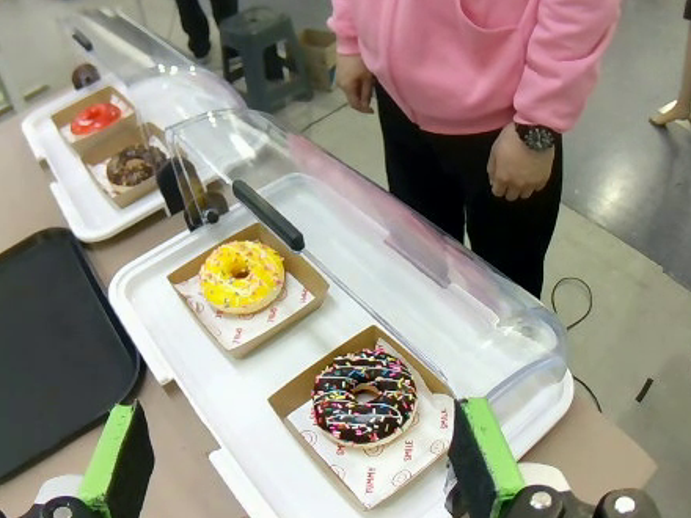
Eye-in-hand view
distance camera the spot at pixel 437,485 approx. 457 mm
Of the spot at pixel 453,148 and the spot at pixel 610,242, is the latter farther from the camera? yes
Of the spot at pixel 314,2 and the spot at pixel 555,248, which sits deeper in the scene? the spot at pixel 314,2
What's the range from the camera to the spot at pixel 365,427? approx. 484 mm
